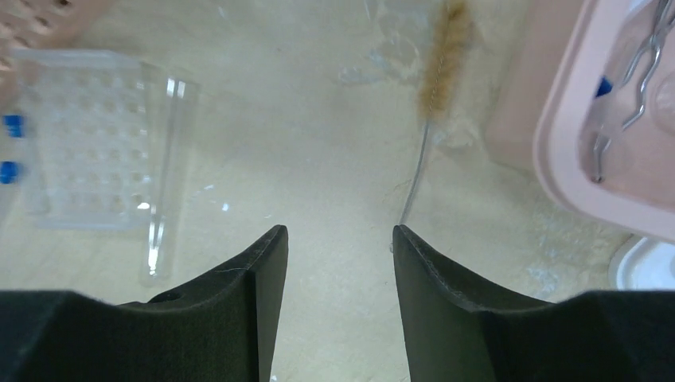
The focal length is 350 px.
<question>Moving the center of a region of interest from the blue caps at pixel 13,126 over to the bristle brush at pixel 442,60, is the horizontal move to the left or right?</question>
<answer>Right.</answer>
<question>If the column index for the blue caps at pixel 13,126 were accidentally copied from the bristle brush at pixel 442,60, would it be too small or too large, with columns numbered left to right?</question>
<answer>Too large.</answer>
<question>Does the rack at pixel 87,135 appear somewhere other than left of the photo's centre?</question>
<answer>No.</answer>
